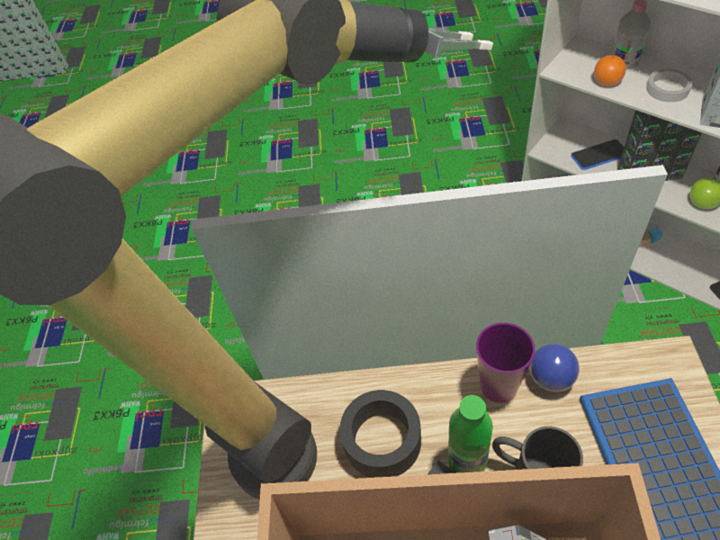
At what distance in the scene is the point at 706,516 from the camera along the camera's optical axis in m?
0.765

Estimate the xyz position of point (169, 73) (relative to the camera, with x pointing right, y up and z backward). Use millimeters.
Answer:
(-145, 149, -481)

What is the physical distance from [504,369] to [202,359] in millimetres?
495

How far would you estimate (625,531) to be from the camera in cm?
68.4

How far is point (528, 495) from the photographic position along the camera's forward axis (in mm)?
701

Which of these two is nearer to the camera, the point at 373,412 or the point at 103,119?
the point at 103,119

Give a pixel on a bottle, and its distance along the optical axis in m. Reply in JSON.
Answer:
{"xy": [470, 436], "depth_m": 0.737}

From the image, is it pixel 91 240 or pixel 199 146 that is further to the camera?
pixel 199 146

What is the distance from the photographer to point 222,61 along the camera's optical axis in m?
0.524

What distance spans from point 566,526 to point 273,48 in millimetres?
655

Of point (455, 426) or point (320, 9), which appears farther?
point (455, 426)

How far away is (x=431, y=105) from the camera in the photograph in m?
2.440

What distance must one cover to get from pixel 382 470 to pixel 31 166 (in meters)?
0.605

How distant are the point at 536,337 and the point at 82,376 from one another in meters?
1.315

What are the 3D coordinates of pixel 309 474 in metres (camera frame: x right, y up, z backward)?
(-0.068, -0.274, -0.847)

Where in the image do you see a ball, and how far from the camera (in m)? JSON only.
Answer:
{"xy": [554, 367], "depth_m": 0.852}

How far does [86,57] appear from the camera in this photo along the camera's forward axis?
288.9 cm

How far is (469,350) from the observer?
4.470 feet

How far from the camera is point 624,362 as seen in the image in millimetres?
914
